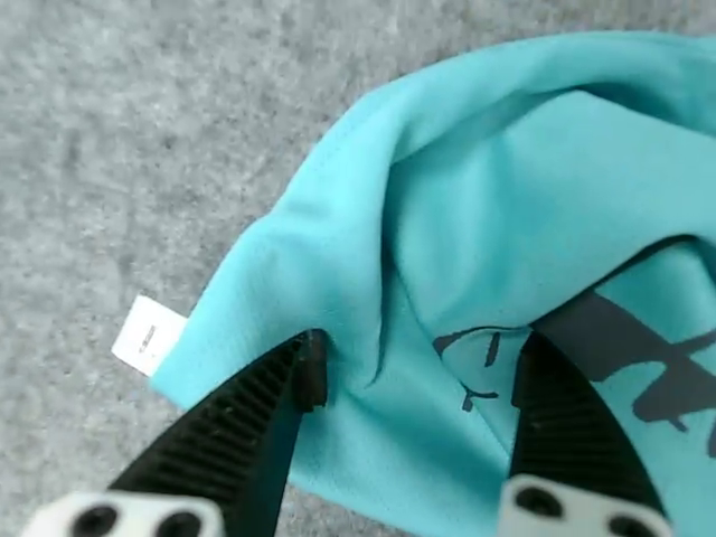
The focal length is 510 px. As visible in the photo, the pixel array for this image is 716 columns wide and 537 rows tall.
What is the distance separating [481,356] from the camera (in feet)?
0.419

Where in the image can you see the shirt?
[505, 200]

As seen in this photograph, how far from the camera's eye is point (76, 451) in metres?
0.137

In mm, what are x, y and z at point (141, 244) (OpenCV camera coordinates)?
(-50, -5, 125)

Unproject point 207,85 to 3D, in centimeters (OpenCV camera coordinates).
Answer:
(-3.2, -4.1, 11.7)

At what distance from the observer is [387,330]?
127 millimetres

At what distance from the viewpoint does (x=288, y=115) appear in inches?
4.68

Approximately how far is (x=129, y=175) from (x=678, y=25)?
0.132 m

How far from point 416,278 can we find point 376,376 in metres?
0.027

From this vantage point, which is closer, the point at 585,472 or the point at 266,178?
the point at 585,472

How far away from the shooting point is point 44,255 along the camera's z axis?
0.125m

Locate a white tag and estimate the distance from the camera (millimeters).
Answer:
(149, 333), 130 millimeters

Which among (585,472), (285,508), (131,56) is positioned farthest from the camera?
(285,508)

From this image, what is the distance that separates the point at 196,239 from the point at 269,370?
0.124 ft

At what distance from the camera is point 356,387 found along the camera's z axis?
0.129 meters

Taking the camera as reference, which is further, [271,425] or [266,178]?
[266,178]

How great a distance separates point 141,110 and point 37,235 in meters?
0.040

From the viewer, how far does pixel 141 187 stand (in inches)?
4.80

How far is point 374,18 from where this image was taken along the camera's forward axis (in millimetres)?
115
